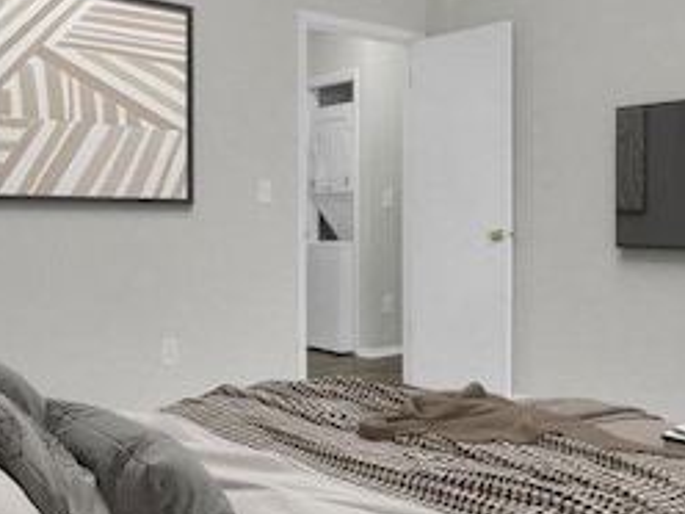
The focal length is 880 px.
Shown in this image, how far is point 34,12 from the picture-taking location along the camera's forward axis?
13.0 ft

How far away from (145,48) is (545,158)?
2.08 metres

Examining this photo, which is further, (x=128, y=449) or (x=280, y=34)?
(x=280, y=34)

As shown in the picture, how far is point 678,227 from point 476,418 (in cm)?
224

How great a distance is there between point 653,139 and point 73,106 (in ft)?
8.69

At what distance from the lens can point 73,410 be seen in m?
1.52

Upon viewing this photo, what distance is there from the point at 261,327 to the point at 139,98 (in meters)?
1.31

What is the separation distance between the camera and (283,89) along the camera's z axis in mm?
4719

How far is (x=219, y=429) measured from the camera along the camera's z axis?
2.14 m

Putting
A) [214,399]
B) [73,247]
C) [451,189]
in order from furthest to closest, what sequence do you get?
[451,189] > [73,247] > [214,399]

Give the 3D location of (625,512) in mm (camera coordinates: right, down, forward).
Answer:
(480, 431, 1446)

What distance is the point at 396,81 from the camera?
7.11 meters

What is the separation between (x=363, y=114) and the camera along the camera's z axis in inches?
276

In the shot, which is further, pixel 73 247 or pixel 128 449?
pixel 73 247

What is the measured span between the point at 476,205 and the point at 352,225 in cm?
226

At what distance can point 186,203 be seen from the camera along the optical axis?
440 cm

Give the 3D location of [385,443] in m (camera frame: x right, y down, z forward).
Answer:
(0.10, 0.42, 1.99)

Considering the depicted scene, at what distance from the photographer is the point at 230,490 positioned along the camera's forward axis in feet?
5.28

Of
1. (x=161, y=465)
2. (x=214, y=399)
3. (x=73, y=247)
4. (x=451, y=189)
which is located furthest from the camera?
(x=451, y=189)

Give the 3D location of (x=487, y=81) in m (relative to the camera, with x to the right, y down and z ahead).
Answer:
(0.82, -0.99, 4.83)

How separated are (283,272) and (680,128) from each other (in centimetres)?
217

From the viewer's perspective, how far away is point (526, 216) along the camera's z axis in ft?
15.5

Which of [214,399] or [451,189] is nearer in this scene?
[214,399]
